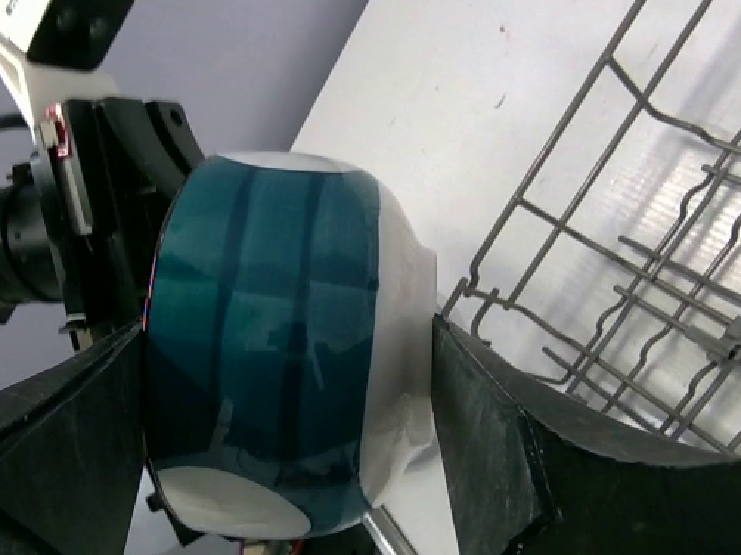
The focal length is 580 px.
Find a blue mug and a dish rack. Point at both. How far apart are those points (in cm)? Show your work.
Blue mug: pixel (290, 310), depth ≈ 12.6 cm
Dish rack: pixel (639, 285), depth ≈ 34.7 cm
Offset across the image ≈ 20.1 cm
Depth offset = 34.7 - 12.6 = 22.1 cm
Distance = sqrt(offset across the image^2 + depth offset^2) = sqrt(20.1^2 + 22.1^2) = 29.9 cm
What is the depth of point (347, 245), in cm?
13.4
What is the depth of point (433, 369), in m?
0.145
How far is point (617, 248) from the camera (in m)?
0.363
